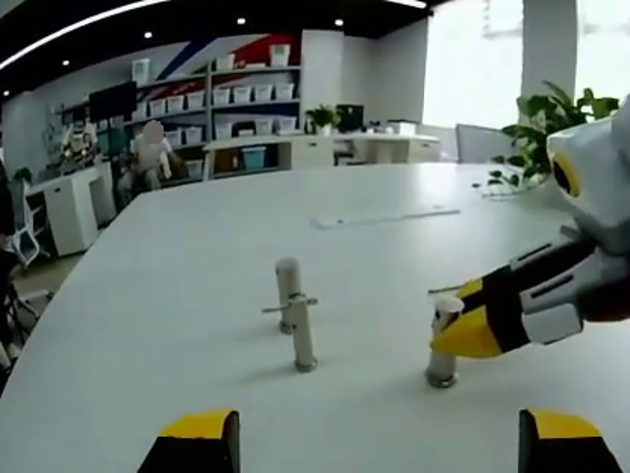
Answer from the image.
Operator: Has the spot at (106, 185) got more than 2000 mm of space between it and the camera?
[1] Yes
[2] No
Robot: [1]
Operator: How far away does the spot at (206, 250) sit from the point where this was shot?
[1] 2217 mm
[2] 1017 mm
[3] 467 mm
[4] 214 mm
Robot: [3]
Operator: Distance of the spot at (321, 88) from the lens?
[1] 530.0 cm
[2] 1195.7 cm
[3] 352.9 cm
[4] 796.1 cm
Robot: [1]
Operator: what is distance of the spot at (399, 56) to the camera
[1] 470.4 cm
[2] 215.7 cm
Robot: [1]
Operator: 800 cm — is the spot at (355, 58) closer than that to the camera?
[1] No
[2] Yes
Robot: [2]
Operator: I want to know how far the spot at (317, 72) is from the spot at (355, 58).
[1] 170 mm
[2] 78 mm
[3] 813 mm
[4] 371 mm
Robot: [3]
